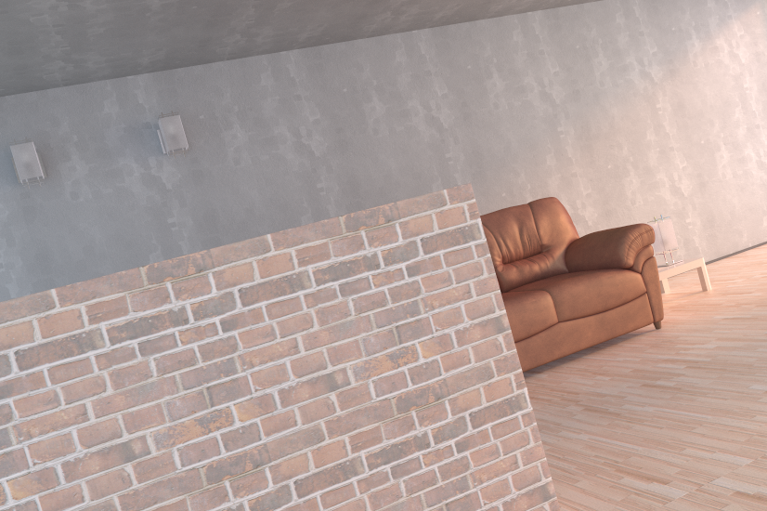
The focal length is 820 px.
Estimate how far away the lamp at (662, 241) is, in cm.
611.5
